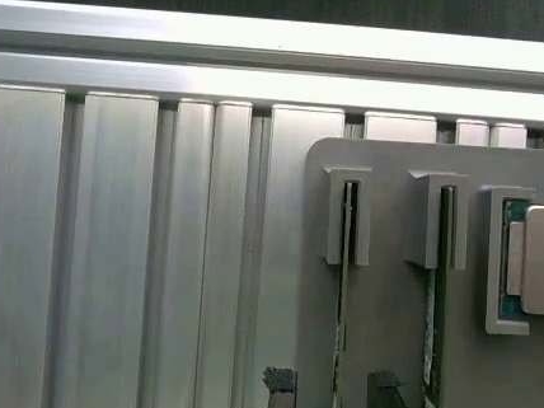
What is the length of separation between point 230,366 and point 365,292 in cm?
6.4

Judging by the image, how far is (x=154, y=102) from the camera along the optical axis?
0.704 feet

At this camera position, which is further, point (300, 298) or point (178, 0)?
point (178, 0)

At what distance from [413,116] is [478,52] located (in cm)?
4.0

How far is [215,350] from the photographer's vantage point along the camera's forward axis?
0.212m

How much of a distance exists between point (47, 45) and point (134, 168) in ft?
0.218

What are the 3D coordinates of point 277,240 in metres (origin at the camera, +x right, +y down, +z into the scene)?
(0.003, 0.015, 0.210)

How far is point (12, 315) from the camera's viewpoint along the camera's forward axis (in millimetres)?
215

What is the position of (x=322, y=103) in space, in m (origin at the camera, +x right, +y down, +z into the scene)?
(0.022, -0.043, 0.213)

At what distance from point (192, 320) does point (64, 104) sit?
0.347ft

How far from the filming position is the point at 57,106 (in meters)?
0.216

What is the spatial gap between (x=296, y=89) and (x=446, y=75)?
0.067 m

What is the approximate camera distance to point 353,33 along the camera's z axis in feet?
0.698

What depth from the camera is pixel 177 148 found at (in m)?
0.214

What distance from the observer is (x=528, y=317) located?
0.635ft

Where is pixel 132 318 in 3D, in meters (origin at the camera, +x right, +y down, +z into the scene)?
(-0.058, 0.048, 0.213)

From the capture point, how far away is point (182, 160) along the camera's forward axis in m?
0.214

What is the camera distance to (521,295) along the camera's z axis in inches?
7.43

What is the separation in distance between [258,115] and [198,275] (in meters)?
0.073

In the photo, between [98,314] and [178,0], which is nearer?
[98,314]
